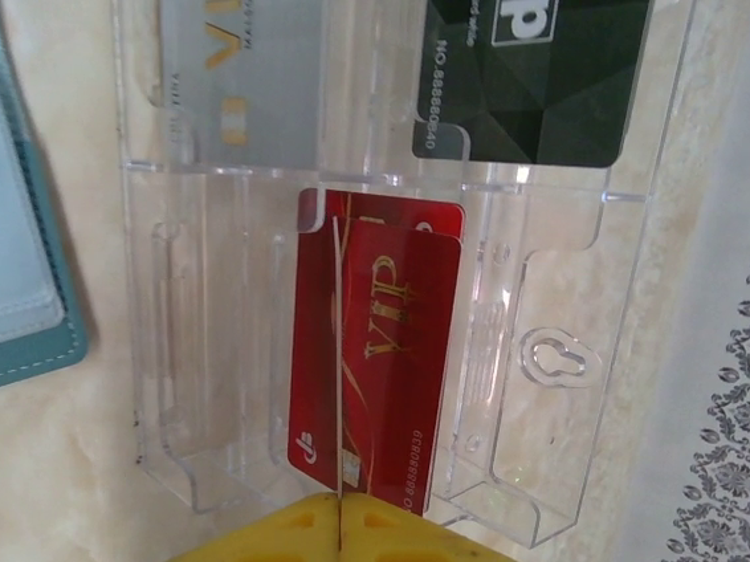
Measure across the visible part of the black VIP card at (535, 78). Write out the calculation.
Actual size ~ 5.3 cm
Endpoints: (420, 73), (634, 84)
Apparent size = sqrt((634 - 420)**2 + (84 - 73)**2) = 214 px
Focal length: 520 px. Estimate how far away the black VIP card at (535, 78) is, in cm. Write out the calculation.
Distance = focal length * actual size / apparent size = 520 * 5.3 / 214 = 12.9 cm
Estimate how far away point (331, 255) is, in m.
0.146
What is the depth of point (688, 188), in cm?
38.8
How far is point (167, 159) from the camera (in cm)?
15.1
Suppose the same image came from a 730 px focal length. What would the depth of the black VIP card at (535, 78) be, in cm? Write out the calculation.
Distance = focal length * actual size / apparent size = 730 * 5.3 / 214 = 18.1 cm
